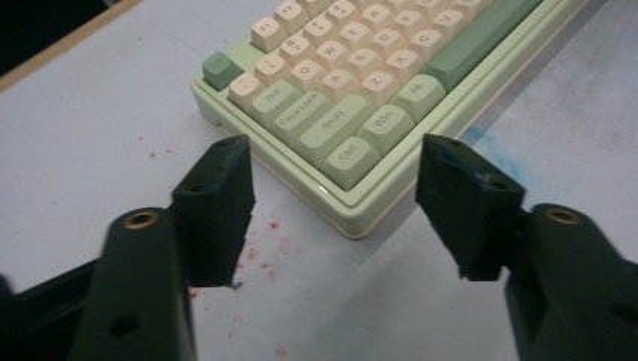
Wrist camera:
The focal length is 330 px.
Q: How wide is the ctrl key seen at 352,160, for grasping purposes? (in centimeters) Digits only.
A: 2.1
Q: whats closer to the camera the keyboard seen at 351,75 or the ctrl key seen at 352,160
A: ctrl key
Q: How much distance separates the camera from the green space bar seen at 453,63? (in centimeters) Digits only.
A: 15.6
